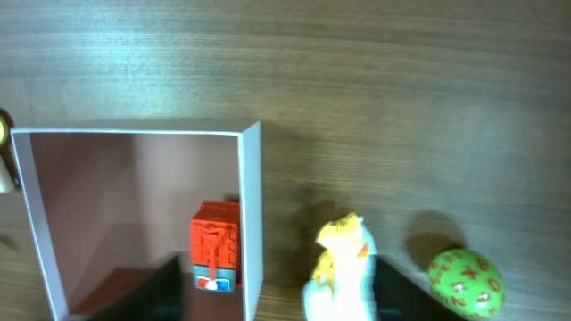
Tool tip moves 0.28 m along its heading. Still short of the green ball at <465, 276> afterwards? No.
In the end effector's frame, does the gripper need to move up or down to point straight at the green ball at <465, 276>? down
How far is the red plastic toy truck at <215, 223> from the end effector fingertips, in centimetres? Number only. 17.9
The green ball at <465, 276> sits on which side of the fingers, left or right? right
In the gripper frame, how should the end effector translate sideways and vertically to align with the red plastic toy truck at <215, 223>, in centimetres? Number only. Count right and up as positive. [-6.2, -9.0]
